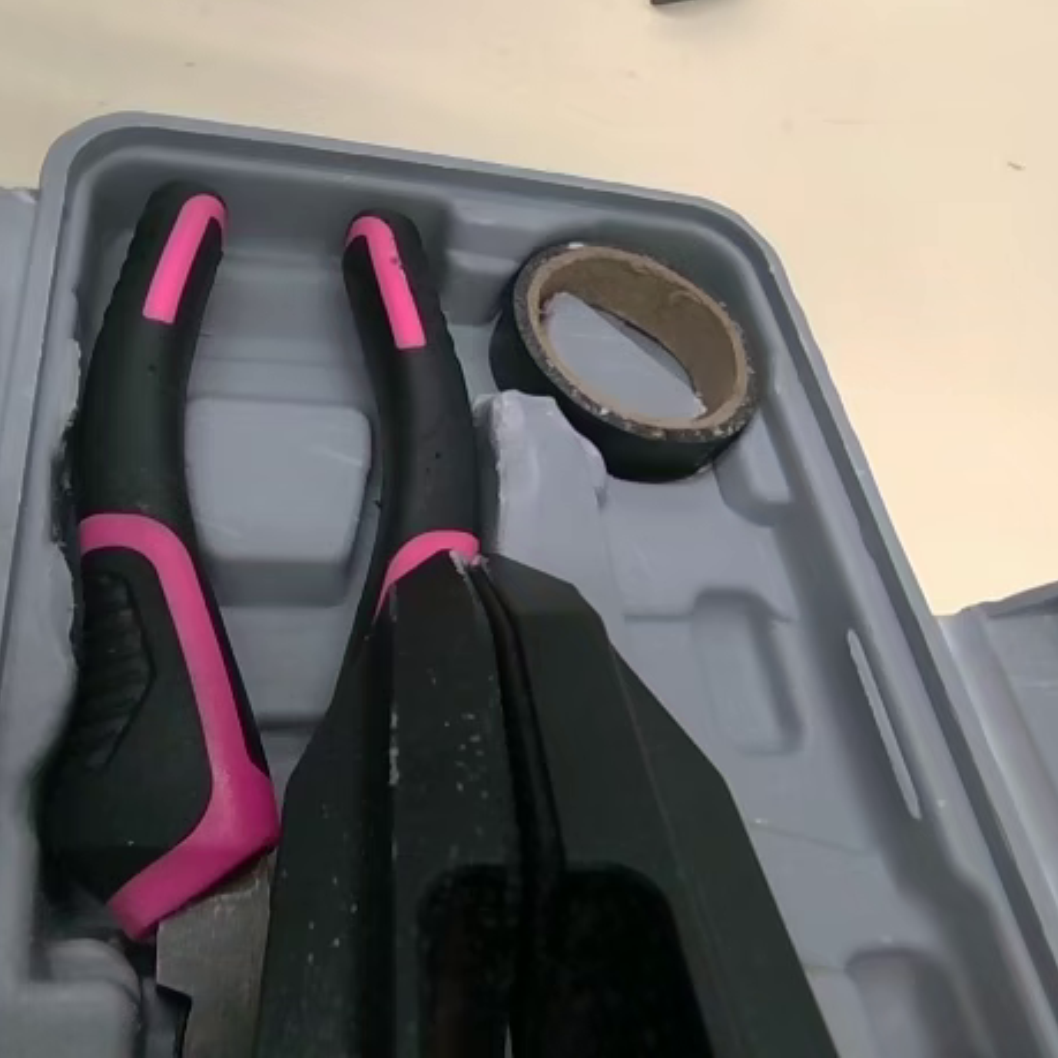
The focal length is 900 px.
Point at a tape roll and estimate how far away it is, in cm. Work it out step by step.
Position in the image: (646, 448)
Edge pixels: (520, 274), (732, 441)
Span in pixels = sqrt((732 - 520)^2 + (441 - 274)^2) = 270 px
Actual span: about 4.1 cm
Distance = focal length * actual span / span in pixels = 900 * 4.1 / 270 = 13.7 cm
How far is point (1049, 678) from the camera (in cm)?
11.1
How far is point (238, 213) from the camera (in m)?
0.140
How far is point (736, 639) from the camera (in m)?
0.127
